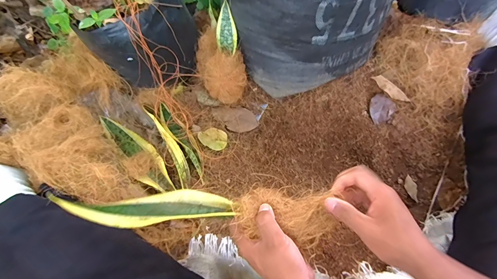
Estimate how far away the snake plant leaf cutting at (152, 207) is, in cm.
38.9
